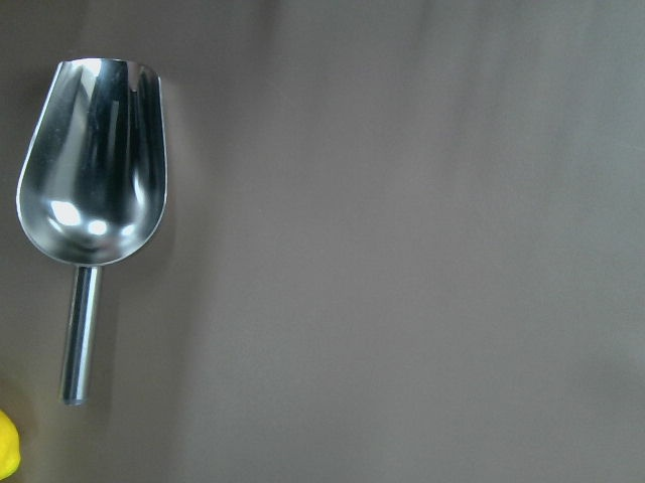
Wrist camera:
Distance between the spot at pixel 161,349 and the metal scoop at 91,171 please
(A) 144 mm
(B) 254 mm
A

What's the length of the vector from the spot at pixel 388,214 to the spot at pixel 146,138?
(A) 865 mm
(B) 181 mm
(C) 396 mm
B

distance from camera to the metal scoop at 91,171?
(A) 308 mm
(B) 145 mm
A

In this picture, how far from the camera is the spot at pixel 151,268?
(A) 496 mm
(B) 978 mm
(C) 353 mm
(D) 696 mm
C

